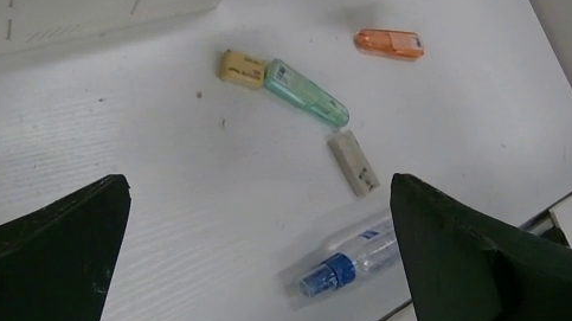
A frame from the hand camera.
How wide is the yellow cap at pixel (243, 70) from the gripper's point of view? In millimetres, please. I'd put it at 24 mm.
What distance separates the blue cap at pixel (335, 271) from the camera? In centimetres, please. 32.7 cm or so.
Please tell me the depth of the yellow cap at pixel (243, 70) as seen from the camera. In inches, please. I'd estimate 14.0 in.
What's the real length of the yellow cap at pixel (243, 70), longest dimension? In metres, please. That's around 0.035 m.
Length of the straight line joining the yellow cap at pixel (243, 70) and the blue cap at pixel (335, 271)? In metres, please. About 0.163 m.
